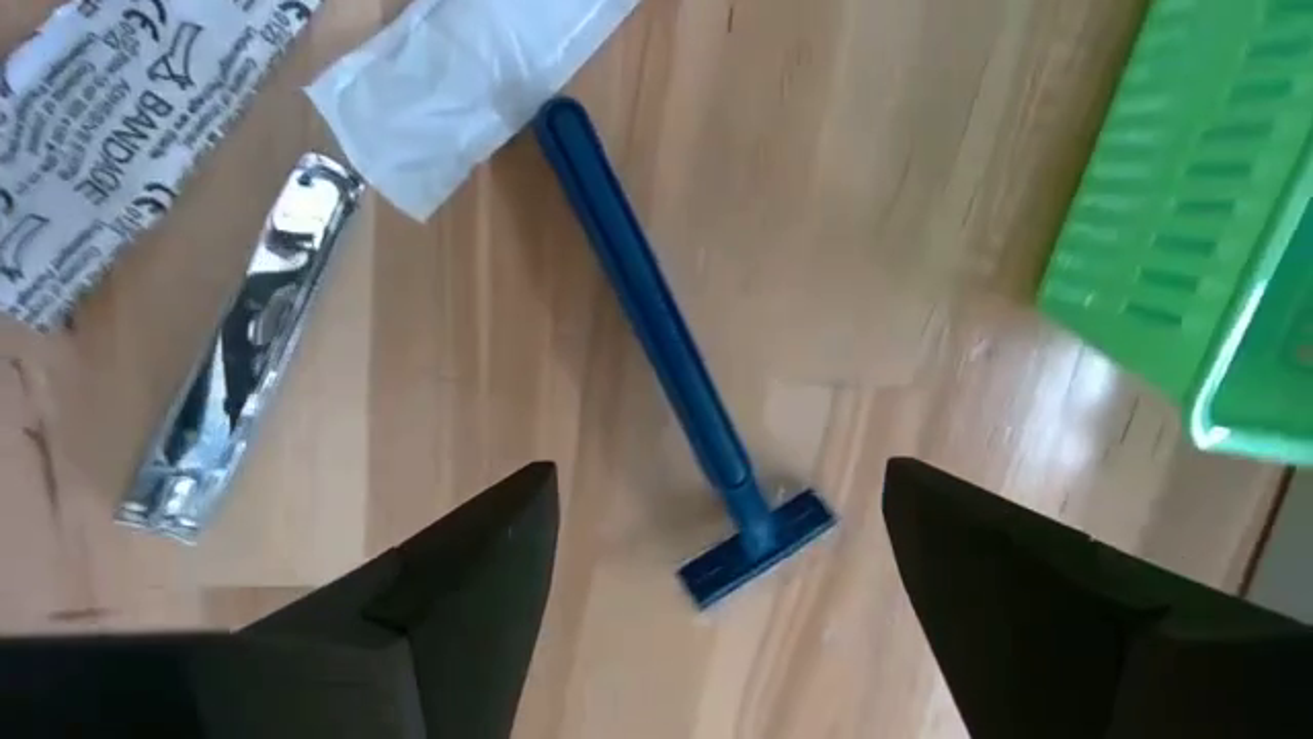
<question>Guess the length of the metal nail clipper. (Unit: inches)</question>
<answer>About 3 in.</answer>
